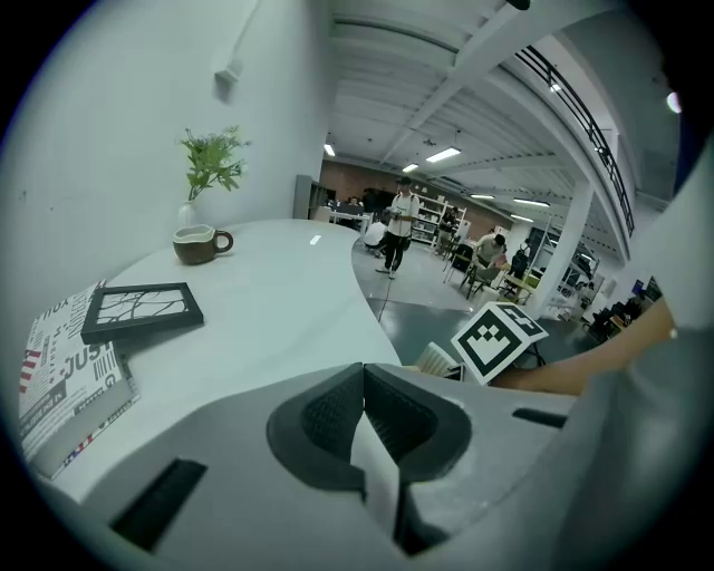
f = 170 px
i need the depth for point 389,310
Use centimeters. 150.6 cm
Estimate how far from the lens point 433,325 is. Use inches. 56.4 in
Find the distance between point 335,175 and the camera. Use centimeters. 356.1 cm
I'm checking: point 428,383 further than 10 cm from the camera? no
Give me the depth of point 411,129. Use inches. 73.6 in
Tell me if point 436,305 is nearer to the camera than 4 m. yes
